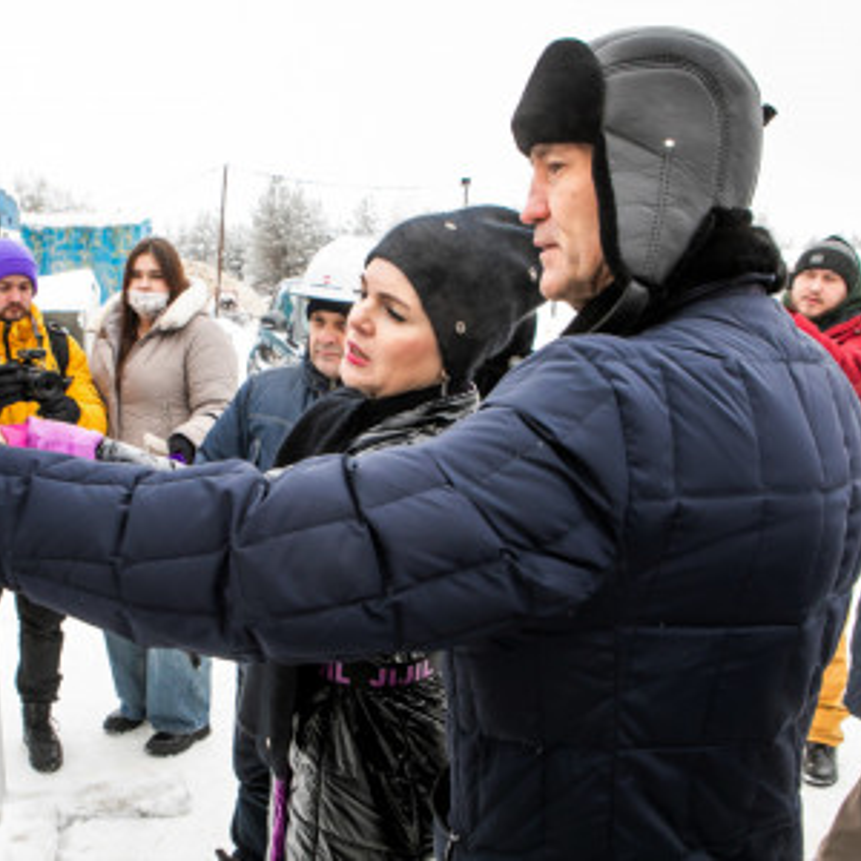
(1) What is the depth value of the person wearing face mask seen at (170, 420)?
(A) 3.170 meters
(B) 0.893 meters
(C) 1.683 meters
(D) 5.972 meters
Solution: A
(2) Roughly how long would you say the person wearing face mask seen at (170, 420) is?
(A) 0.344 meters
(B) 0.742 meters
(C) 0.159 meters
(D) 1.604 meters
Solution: D
